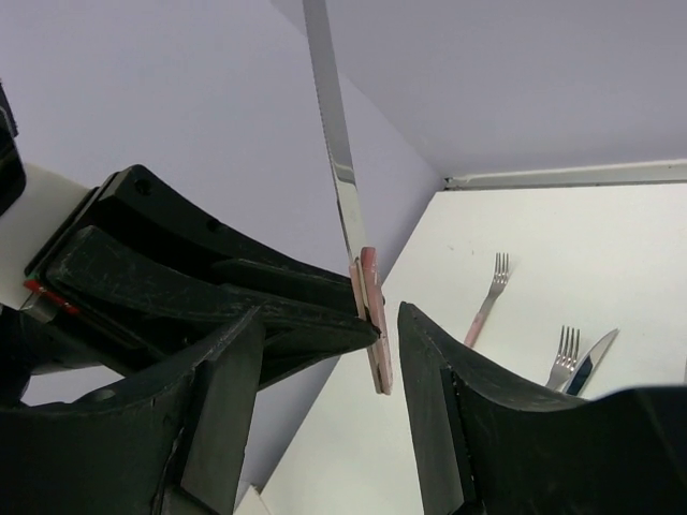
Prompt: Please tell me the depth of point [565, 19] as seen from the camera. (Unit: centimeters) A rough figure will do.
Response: around 47 cm

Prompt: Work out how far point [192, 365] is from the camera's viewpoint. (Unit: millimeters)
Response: around 92 mm

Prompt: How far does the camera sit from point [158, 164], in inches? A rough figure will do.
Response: around 26 in

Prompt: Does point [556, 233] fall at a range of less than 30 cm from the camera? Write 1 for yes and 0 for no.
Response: 0

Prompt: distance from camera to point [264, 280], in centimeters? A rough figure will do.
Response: around 18 cm

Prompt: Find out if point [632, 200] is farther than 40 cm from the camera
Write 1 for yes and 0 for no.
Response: 1

